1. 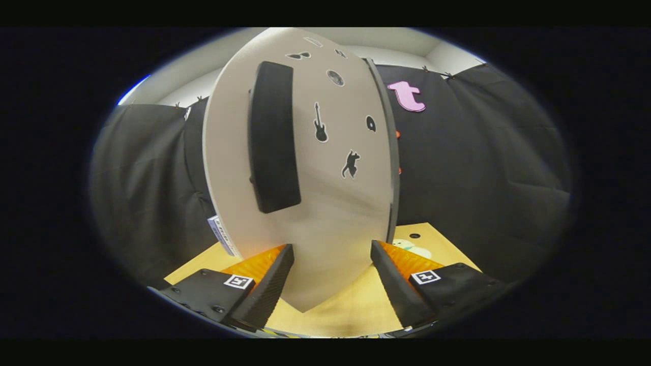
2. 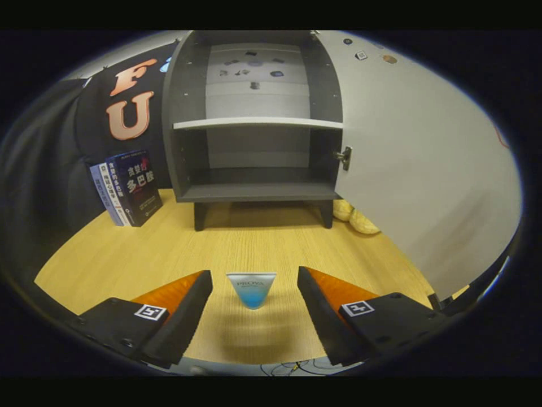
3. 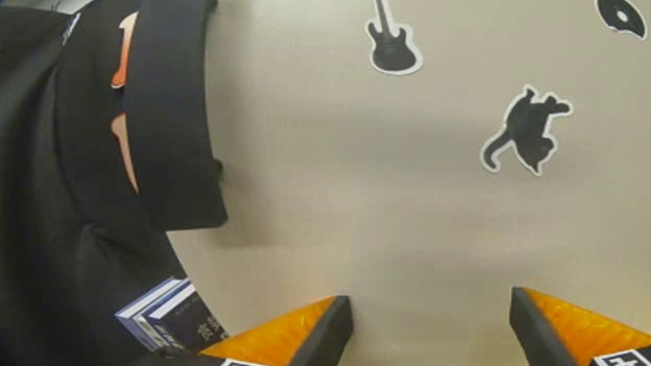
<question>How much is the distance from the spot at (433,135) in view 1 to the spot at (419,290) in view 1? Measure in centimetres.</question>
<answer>I'd say 96.3 cm.</answer>
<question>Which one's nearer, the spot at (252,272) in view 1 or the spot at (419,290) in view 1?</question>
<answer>That's the spot at (419,290) in view 1.</answer>
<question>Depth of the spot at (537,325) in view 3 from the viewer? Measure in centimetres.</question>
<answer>That's 9.5 cm.</answer>
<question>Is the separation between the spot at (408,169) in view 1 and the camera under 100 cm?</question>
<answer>yes</answer>
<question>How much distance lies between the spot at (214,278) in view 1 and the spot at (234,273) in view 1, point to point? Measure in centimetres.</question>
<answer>That's roughly 1.9 cm.</answer>
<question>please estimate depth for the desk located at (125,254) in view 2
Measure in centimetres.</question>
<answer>Around 34.1 cm.</answer>
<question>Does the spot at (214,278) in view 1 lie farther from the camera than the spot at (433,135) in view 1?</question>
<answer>no</answer>
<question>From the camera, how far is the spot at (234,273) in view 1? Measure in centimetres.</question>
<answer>8.2 cm from the camera.</answer>
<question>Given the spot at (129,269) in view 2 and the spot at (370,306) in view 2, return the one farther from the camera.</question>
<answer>The more distant is the spot at (129,269) in view 2.</answer>
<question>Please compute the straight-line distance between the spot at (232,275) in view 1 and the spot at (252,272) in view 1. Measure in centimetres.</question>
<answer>They're about 1.8 cm apart.</answer>
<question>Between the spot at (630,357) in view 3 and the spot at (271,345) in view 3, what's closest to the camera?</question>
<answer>The closer one is the spot at (630,357) in view 3.</answer>
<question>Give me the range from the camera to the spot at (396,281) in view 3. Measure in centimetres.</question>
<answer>The spot at (396,281) in view 3 sits about 15.1 cm away.</answer>
